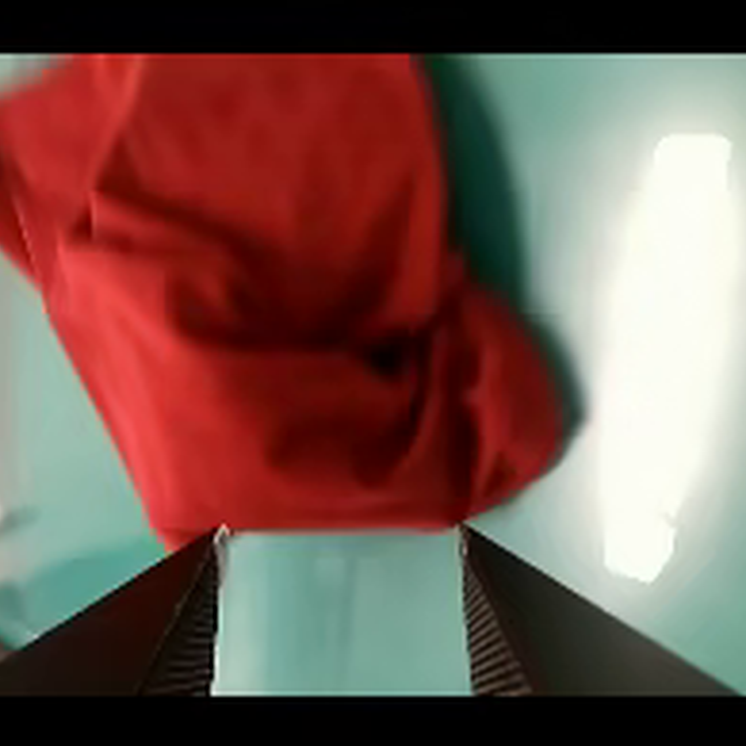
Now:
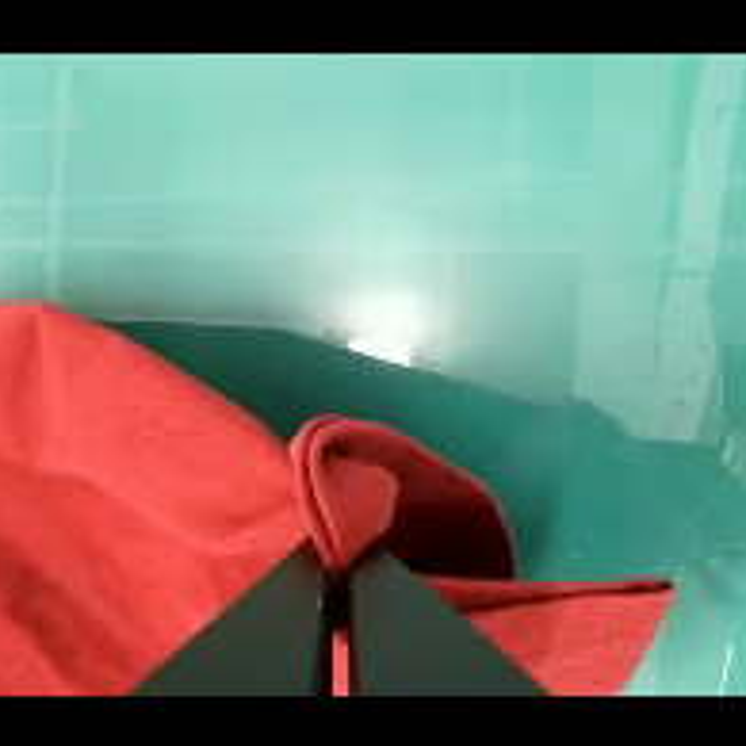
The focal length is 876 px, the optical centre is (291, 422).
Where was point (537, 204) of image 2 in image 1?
out of view
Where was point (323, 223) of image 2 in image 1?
out of view
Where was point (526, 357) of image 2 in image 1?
out of view
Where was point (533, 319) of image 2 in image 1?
out of view
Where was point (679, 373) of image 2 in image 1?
out of view
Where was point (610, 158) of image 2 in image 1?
out of view
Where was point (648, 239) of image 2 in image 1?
out of view
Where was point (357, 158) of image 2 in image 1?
out of view
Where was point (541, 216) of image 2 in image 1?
out of view
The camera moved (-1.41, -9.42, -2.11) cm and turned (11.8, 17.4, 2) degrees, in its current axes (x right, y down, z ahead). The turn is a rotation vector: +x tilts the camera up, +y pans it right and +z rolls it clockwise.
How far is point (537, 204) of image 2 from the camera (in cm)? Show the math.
In image 1: out of view, so can't triangulate
Depth by eye ≈ 26.7 cm
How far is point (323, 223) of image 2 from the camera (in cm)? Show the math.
In image 1: out of view, so can't triangulate
Depth by eye ≈ 29.2 cm
